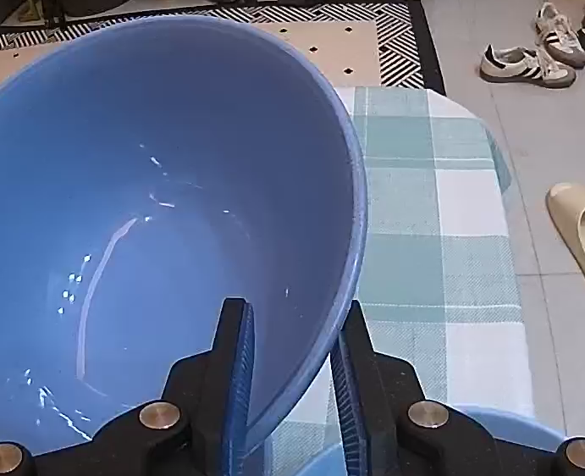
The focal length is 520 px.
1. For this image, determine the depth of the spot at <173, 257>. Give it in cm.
20.8 cm, roughly.
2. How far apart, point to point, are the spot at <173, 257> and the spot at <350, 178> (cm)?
The distance is about 10.1 cm.
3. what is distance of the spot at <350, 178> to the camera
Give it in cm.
Approximately 13.3 cm.
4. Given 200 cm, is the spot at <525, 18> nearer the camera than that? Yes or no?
Yes
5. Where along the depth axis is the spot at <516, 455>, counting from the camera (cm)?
Roughly 7.7 cm from the viewpoint.
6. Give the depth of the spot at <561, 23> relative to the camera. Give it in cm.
Depth: 144.1 cm.
